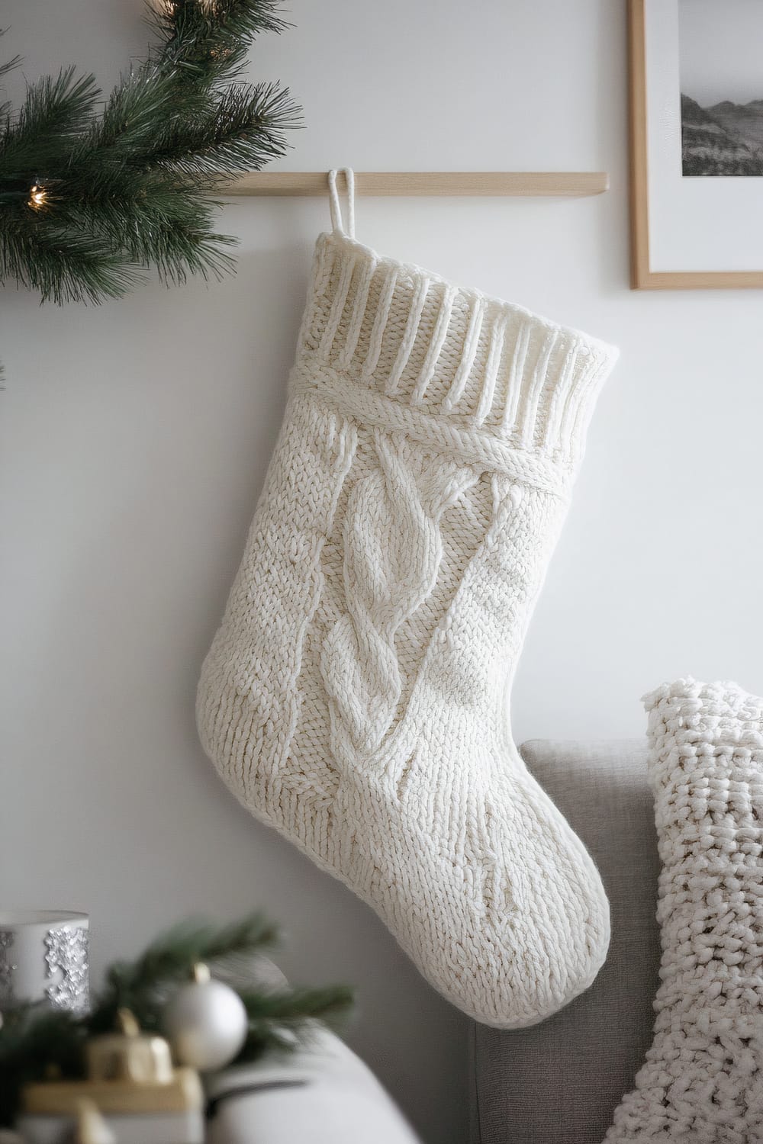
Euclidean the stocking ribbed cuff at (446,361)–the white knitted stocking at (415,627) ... 15.4 centimetres
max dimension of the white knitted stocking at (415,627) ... 45.2 centimetres
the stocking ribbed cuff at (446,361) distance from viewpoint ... 66.9 centimetres
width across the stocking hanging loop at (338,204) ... 1.5 centimetres
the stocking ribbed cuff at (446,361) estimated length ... 17.4 centimetres
